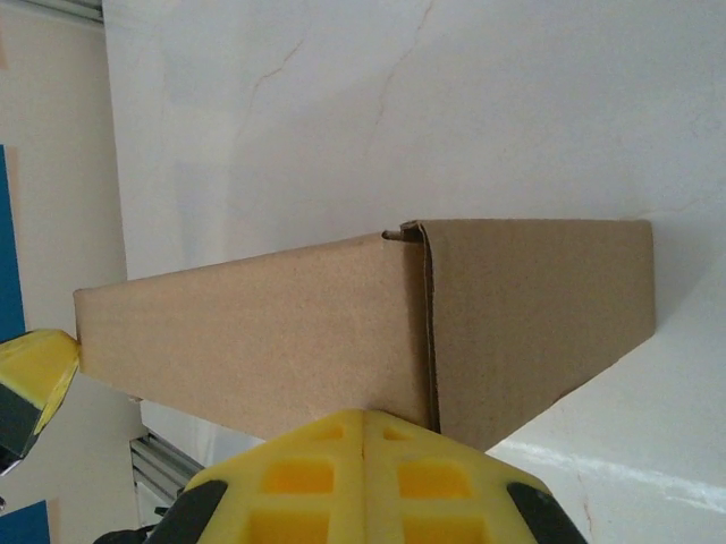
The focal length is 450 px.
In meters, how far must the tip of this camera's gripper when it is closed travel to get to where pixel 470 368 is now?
0.026

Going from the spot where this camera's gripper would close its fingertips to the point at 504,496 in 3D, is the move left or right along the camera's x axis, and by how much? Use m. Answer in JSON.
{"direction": "right", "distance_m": 0.018}

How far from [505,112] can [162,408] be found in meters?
0.606

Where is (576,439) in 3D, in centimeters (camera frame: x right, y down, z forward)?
(10.8, 8.3, 22.0)

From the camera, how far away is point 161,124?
1.804 feet

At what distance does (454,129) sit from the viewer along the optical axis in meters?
0.255

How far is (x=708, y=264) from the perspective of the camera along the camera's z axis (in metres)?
0.177

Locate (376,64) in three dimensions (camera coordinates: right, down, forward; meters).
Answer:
(0.010, -0.138, 0.293)

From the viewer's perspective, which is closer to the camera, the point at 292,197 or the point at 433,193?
the point at 433,193

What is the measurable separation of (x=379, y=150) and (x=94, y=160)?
0.644m

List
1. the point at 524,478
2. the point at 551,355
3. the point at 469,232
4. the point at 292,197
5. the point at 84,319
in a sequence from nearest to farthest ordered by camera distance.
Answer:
the point at 524,478 → the point at 469,232 → the point at 551,355 → the point at 84,319 → the point at 292,197

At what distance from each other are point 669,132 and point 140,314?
237 mm

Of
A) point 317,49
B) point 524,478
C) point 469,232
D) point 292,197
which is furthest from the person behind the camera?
point 292,197

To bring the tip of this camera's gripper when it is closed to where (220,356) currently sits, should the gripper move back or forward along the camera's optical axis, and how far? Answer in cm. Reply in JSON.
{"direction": "forward", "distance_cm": 4.8}

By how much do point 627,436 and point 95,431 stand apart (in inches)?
30.84

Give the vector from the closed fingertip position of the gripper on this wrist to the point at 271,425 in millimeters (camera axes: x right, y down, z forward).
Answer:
(-26, 10, 31)

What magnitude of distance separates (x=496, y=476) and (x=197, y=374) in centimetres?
12.0

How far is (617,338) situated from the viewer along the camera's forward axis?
0.520ft

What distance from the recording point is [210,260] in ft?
1.595

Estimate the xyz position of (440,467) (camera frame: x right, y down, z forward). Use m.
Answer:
(0.013, 0.031, 0.071)

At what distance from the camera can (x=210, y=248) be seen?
0.484 metres

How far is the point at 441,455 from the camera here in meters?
0.072

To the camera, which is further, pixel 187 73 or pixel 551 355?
pixel 187 73

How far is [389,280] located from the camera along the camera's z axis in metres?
0.088

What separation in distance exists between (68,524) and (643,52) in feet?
2.992

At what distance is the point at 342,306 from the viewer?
0.098 meters

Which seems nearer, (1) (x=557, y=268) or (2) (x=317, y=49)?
(1) (x=557, y=268)
